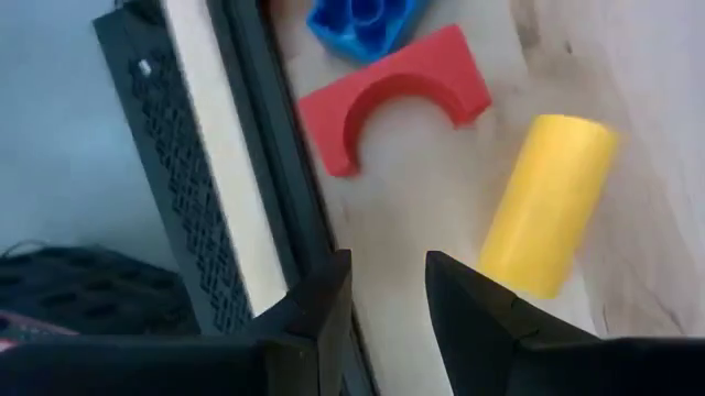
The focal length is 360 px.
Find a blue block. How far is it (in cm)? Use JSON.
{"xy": [364, 28], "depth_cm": 12.8}
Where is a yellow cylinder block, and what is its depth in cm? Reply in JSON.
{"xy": [556, 180], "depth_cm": 11.5}
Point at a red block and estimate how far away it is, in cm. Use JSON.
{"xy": [430, 70], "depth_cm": 12.0}
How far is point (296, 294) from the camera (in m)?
0.07
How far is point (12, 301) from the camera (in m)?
0.75
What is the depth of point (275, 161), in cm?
14.2
